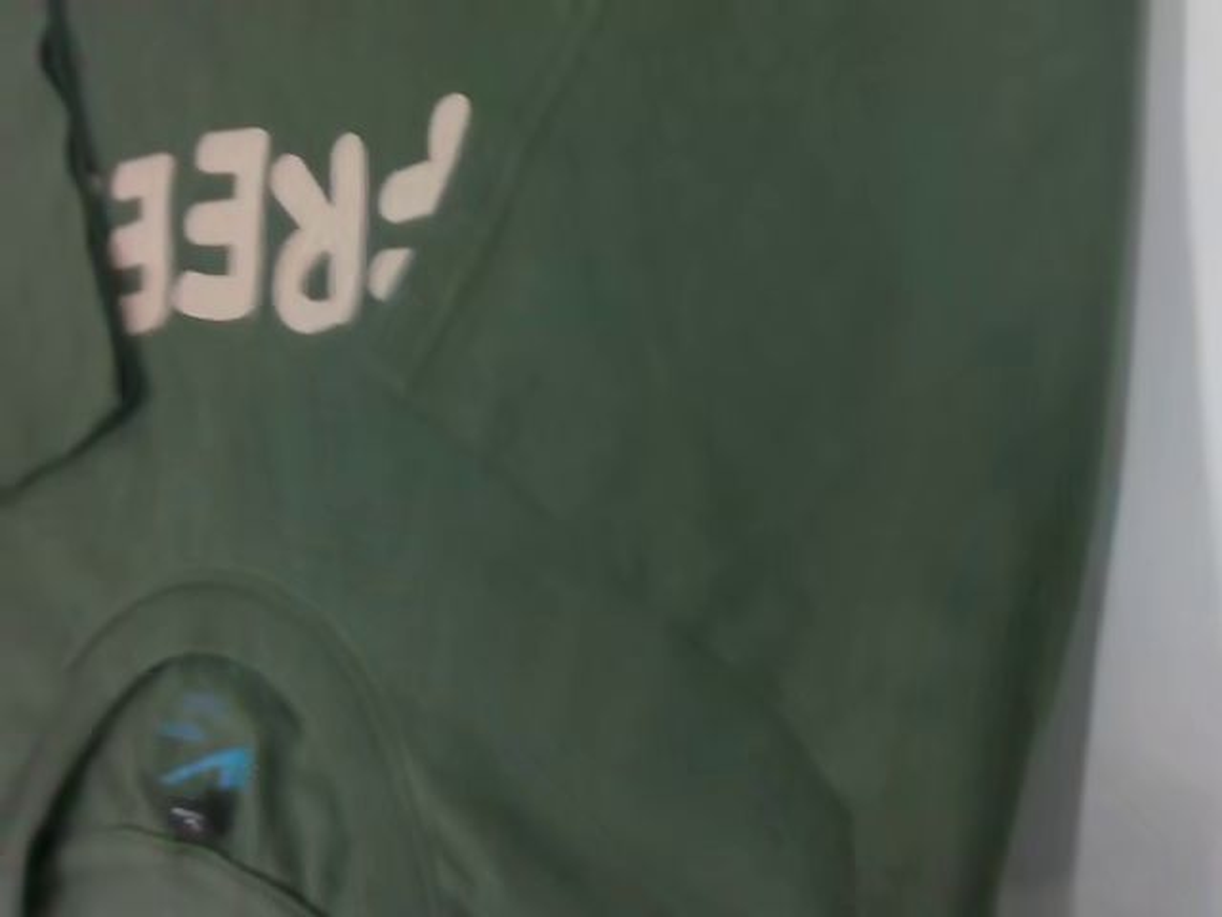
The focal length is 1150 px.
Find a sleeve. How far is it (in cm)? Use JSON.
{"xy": [65, 383], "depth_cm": 36.6}
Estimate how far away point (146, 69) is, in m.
0.358
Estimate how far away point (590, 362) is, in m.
0.249
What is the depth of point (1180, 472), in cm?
18.2
